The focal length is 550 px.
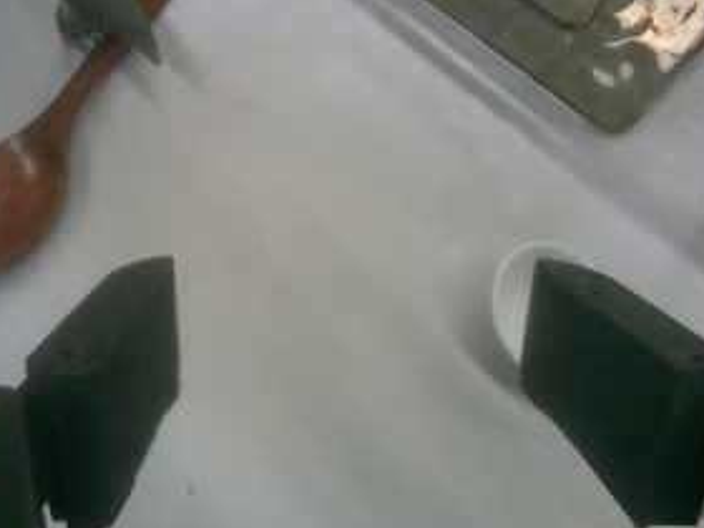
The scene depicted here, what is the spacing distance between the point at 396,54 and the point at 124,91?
0.117 metres

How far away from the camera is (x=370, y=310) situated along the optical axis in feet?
0.638

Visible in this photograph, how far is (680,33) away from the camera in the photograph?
0.245 meters

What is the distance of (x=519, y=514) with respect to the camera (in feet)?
0.574

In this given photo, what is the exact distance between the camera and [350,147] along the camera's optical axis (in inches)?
8.59

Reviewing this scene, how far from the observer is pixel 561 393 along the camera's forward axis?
3.60 inches

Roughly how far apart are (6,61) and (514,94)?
0.718ft

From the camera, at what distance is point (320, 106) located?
224 millimetres

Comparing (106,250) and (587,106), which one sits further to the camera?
(587,106)

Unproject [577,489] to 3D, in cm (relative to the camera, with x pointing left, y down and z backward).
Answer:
(-7.0, 7.0, -17.9)

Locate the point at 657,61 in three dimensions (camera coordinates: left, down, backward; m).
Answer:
(-0.127, -0.085, -0.239)

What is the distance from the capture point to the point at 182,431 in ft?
0.576

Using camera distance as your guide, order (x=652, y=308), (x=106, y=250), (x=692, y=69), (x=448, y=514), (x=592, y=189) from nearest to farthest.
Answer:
(x=652, y=308) < (x=448, y=514) < (x=106, y=250) < (x=592, y=189) < (x=692, y=69)

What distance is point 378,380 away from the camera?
186 millimetres

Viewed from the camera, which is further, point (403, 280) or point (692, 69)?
point (692, 69)

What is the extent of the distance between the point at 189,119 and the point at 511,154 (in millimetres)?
130

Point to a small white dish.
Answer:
[521, 290]

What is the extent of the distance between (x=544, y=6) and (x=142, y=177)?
0.188m
